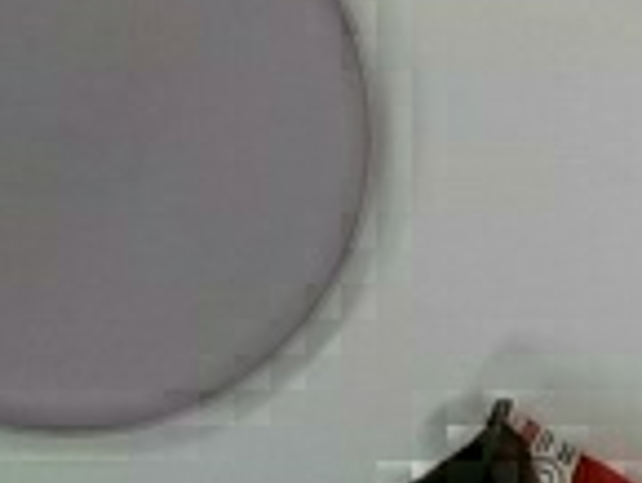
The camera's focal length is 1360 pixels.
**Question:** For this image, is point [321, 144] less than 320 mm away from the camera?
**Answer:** no

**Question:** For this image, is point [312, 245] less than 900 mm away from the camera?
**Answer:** yes

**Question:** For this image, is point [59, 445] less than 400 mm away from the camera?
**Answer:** no

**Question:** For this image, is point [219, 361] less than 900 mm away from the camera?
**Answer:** yes

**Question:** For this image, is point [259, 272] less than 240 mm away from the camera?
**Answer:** no

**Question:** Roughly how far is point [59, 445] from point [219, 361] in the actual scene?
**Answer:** 75 mm

